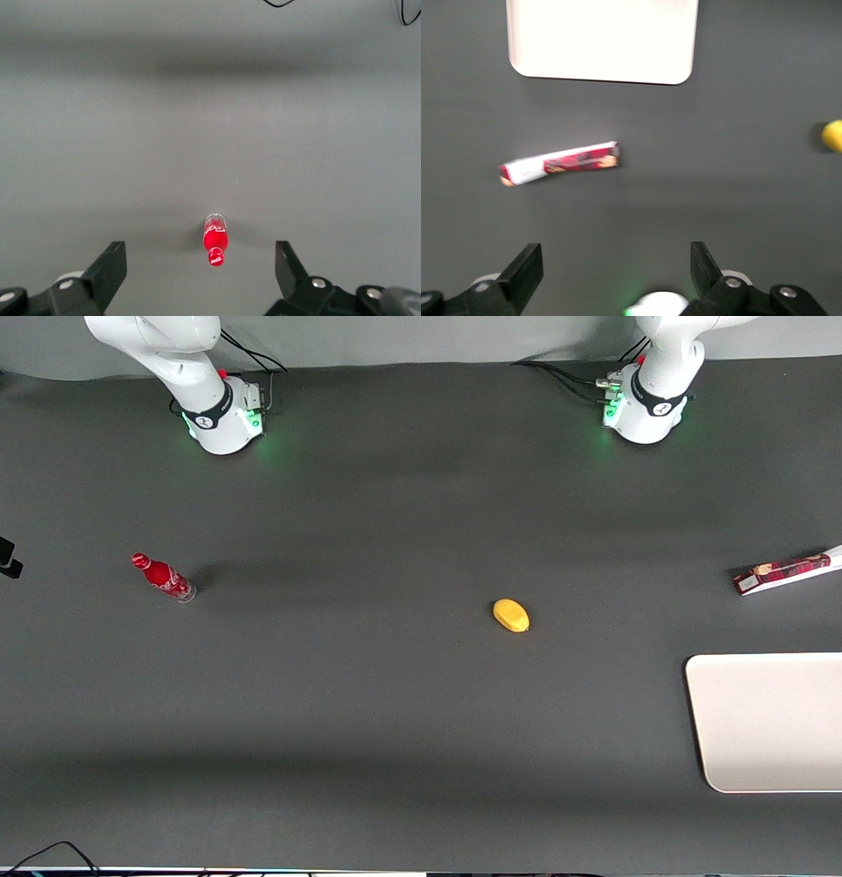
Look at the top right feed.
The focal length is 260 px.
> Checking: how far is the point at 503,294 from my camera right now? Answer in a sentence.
In camera coordinates, the point at 503,294 has a depth of 0.100 m.
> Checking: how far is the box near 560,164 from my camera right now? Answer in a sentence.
In camera coordinates, the box near 560,164 has a depth of 0.500 m.
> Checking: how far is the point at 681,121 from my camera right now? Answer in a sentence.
In camera coordinates, the point at 681,121 has a depth of 0.527 m.
